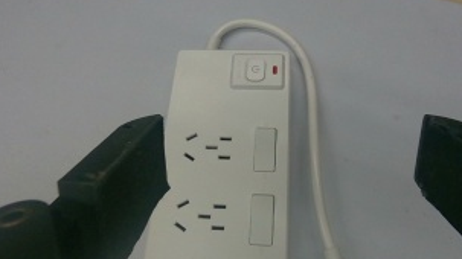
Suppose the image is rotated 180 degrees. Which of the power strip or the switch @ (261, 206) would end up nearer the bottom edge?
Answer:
the switch
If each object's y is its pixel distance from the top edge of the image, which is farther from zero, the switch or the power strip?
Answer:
the power strip
